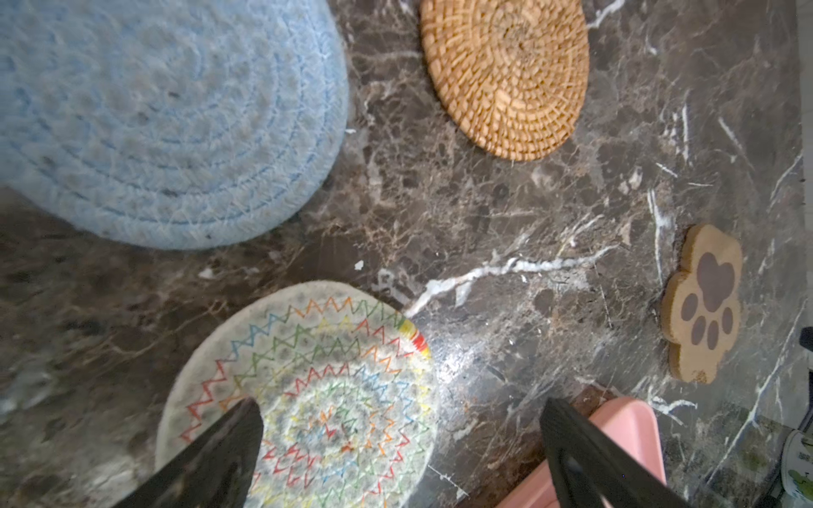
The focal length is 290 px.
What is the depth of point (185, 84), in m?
0.089
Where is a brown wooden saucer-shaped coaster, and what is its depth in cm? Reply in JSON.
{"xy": [506, 50], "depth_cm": 14.0}
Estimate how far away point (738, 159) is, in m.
0.255
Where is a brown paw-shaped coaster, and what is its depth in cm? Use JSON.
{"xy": [701, 302], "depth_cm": 23.1}
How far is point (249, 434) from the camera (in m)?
0.086
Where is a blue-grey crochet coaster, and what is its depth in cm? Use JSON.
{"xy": [173, 108], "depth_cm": 8.8}
